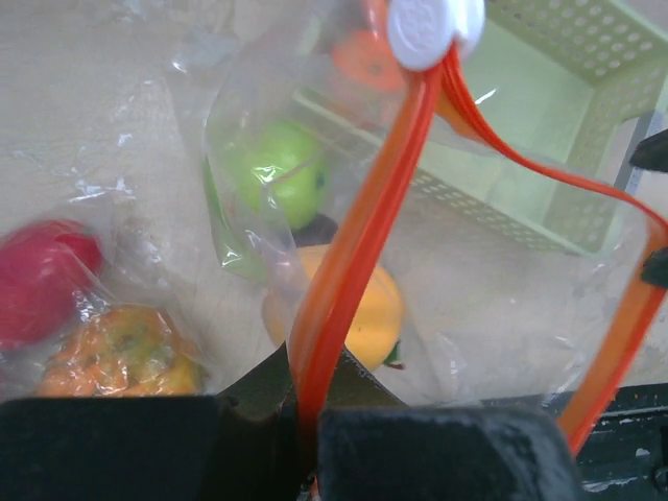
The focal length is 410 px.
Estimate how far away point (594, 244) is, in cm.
34.5
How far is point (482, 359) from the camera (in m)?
0.400
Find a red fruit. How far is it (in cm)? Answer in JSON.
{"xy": [49, 258], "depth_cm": 24.6}
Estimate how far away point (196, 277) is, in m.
0.341
